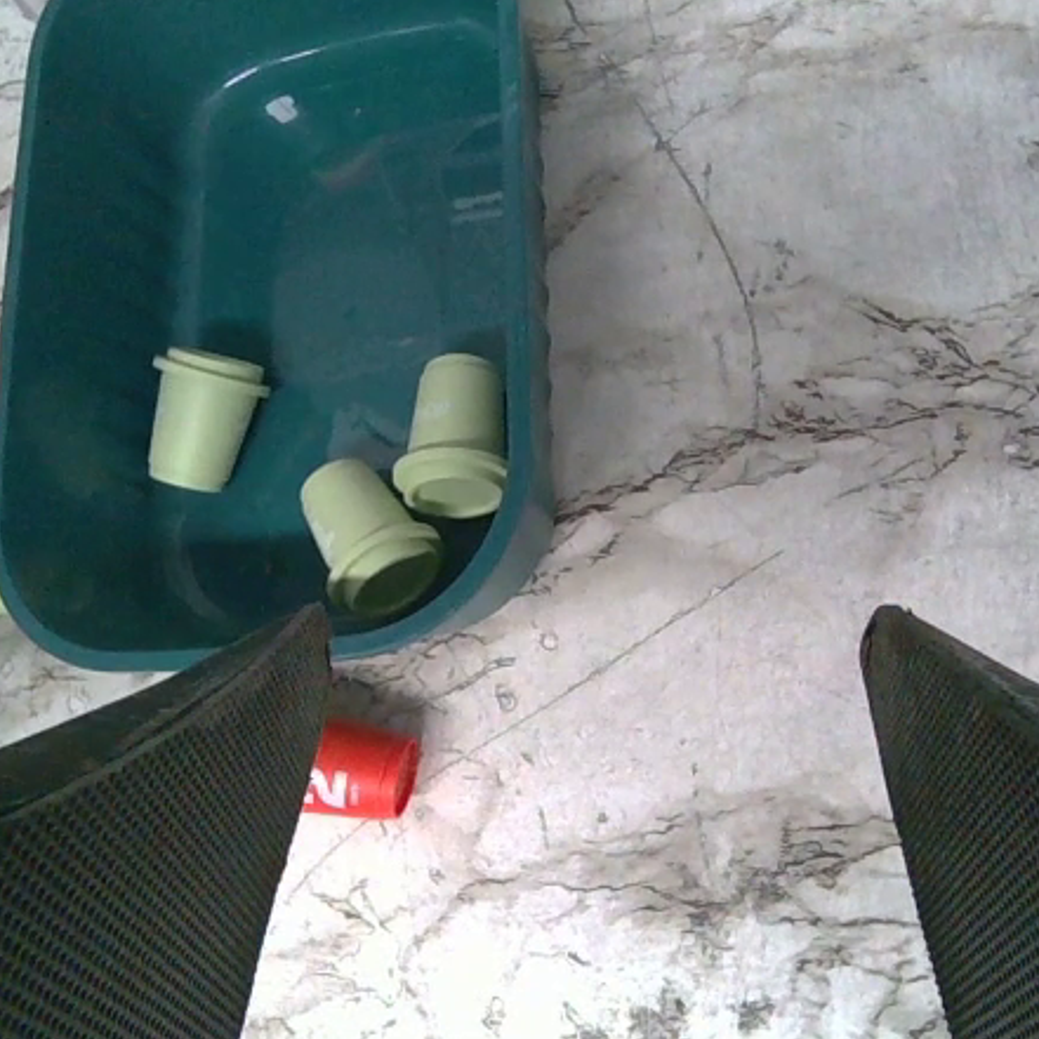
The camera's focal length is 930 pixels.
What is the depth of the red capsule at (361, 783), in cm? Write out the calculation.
True size ≈ 2.6 cm
Endpoints: (353, 816), (375, 727)
Size in the image = √((375 - 353)² + (816 - 727)²) = 92 px
Depth = focal length × true size / size in the image = 930 × 2.6 / 92 = 26.3 cm
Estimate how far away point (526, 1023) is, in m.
0.27
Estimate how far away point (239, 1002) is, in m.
0.11
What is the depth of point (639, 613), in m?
0.28
